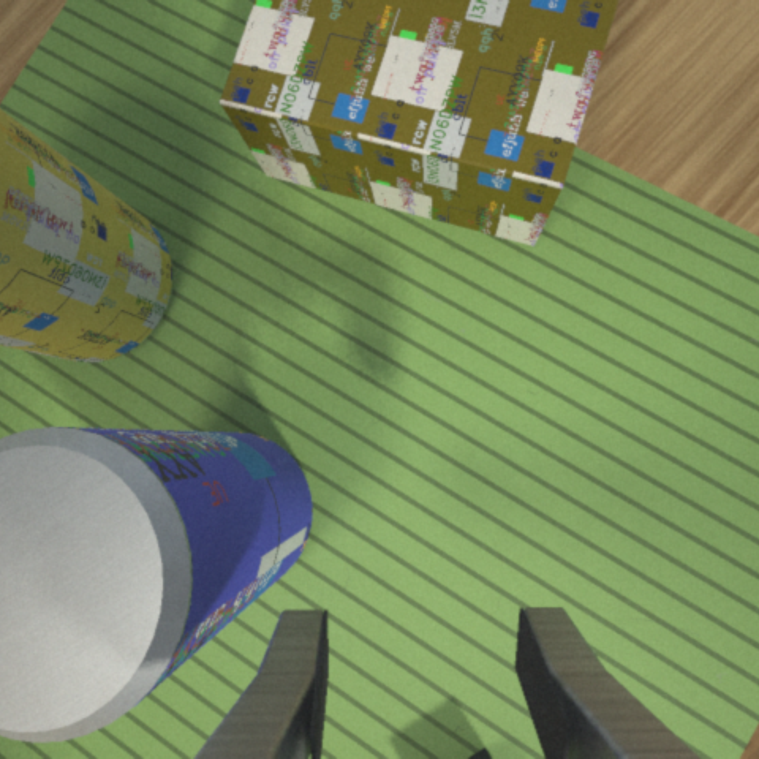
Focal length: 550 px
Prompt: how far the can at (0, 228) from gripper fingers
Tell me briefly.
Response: The straight-line distance between the gripper tips and the can at (0, 228) is 6.1 in.

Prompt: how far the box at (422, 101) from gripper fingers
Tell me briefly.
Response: The straight-line distance between the gripper tips and the box at (422, 101) is 6.5 in.

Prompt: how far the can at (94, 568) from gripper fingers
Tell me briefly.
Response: The straight-line distance between the gripper tips and the can at (94, 568) is 2.8 in.

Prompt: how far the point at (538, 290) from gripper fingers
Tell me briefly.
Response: The straight-line distance between the gripper tips and the point at (538, 290) is 6.2 in.

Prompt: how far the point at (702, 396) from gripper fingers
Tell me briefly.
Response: The straight-line distance between the gripper tips and the point at (702, 396) is 6.5 in.

